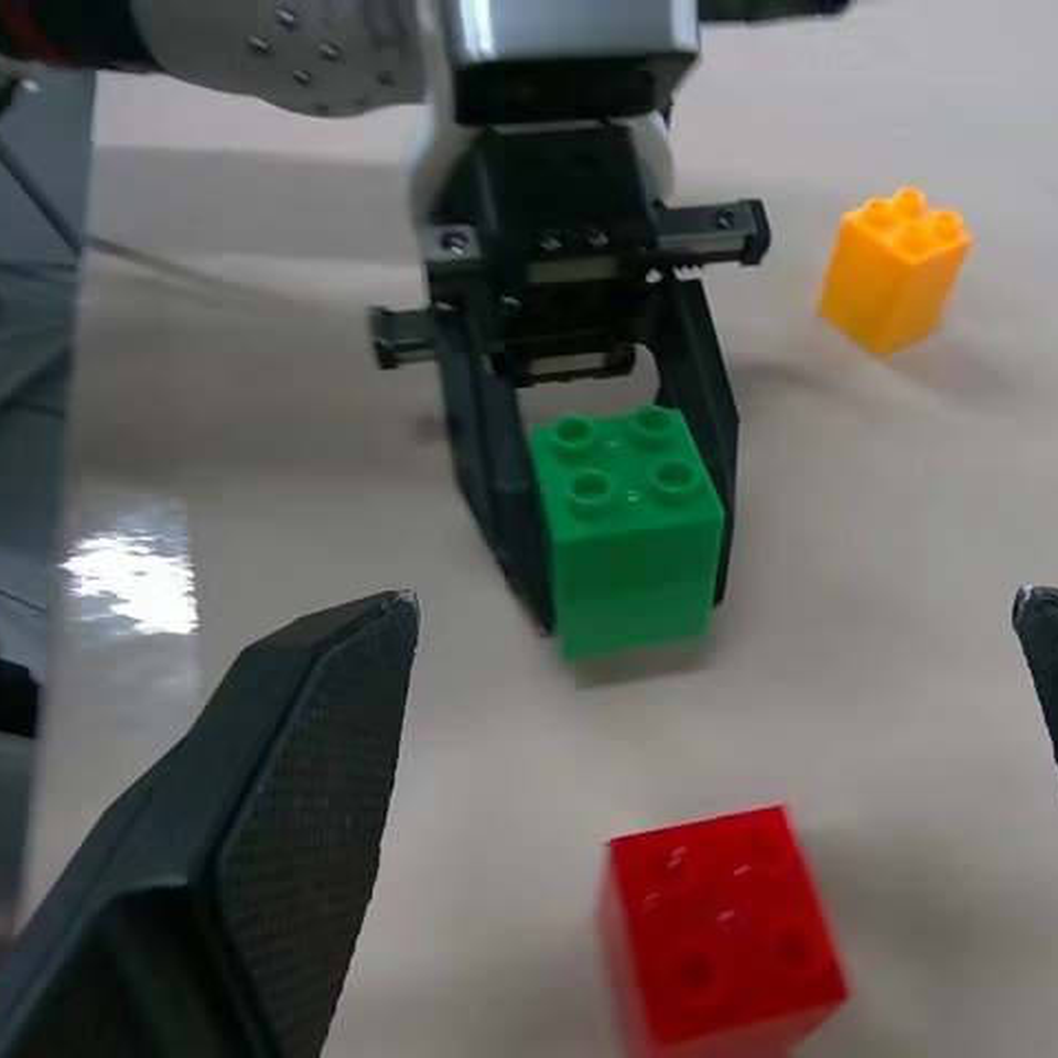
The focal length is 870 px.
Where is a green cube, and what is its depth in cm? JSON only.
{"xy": [633, 508], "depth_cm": 16.7}
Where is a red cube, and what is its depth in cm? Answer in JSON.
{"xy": [717, 937], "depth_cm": 13.4}
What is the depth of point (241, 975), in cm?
5.9
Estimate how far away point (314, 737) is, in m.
0.071
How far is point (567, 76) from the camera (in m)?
0.147
